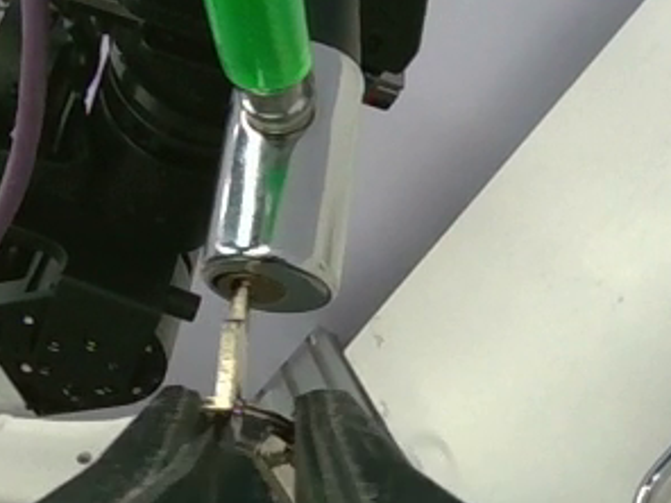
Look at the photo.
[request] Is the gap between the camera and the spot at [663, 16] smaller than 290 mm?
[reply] no
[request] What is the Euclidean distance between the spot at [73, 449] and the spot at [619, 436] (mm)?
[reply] about 250 mm
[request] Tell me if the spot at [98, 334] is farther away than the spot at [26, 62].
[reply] yes
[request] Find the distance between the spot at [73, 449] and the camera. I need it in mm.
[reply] about 424 mm
